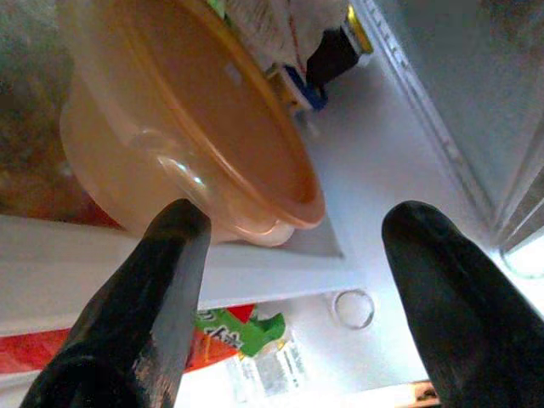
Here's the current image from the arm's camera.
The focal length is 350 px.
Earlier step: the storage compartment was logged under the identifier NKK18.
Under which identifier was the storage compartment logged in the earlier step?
The storage compartment was logged under the identifier NKK18.
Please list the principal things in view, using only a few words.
Tan tub, white shelf, colourful packaging, black gripper fingers.
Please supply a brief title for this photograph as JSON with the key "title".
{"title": "A Robotic Gripper Before a White Shelf"}
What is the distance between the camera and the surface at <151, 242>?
0.075 m
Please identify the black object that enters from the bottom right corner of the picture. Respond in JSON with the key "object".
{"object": "gripper finger"}
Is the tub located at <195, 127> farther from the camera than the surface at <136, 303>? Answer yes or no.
Yes
